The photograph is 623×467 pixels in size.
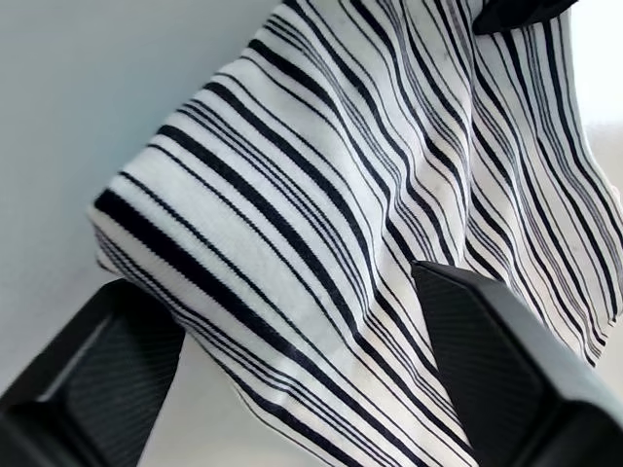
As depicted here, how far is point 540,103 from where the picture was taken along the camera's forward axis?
0.159 meters

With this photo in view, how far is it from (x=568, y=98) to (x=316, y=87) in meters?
0.159

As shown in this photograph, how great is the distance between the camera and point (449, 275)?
7.6cm

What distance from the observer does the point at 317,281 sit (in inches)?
3.56

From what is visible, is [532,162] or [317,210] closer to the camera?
[317,210]

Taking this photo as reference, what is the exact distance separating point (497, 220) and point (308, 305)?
0.454ft

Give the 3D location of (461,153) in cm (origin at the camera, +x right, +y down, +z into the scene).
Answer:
(7.3, -4.7, 14.2)

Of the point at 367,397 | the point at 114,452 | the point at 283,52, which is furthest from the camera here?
the point at 367,397

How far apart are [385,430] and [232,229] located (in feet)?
0.387

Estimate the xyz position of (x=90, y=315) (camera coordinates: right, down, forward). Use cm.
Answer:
(-4.6, 1.4, 6.2)

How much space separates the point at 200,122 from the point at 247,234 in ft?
0.101

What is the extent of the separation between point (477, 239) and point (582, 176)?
0.277 ft

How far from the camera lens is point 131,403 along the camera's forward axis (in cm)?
6.6

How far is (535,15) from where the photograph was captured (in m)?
0.130

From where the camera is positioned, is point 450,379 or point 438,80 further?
point 438,80

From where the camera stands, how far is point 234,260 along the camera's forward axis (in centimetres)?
7.3

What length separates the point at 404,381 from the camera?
13.2 centimetres

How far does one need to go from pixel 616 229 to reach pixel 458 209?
122 mm

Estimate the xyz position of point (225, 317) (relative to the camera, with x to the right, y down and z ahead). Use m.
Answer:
(-0.021, 0.017, 0.074)

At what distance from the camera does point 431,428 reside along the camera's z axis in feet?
0.448

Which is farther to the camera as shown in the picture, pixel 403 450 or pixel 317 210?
pixel 403 450

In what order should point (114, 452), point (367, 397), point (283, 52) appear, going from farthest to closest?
point (367, 397), point (283, 52), point (114, 452)

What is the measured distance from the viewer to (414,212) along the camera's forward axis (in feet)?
0.426
